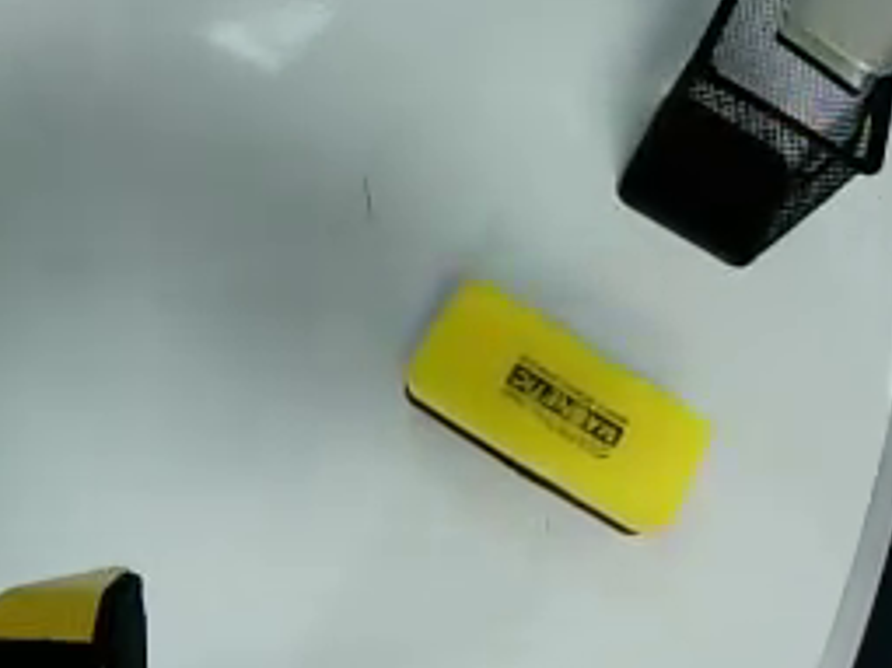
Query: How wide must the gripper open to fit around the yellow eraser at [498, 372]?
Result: About 51mm
